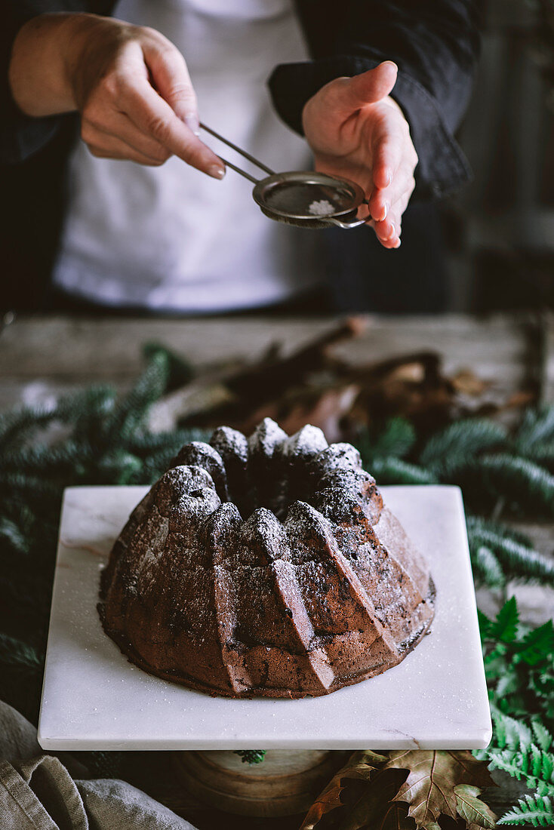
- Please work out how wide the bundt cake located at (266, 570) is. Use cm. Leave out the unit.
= 22.7
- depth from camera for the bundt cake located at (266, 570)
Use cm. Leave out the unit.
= 89.9
